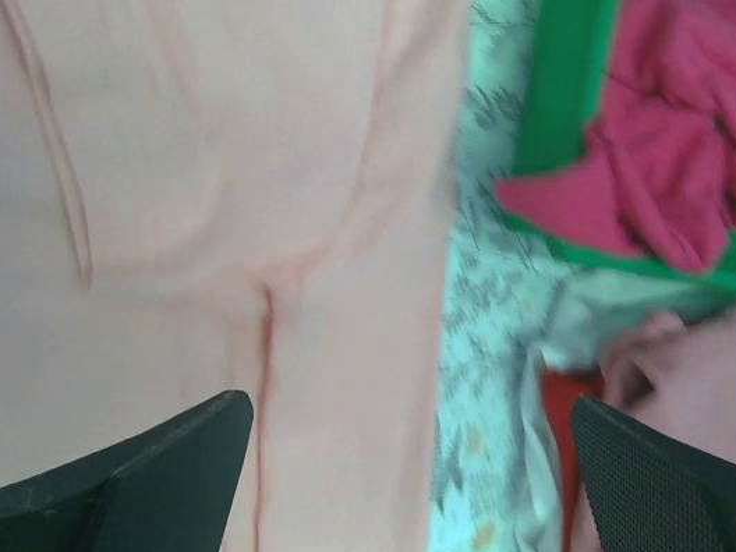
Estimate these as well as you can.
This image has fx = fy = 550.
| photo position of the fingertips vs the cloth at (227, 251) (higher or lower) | Lower |
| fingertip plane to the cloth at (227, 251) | 10.9 centimetres |
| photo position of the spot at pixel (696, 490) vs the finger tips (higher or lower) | Lower |
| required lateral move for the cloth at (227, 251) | Left |
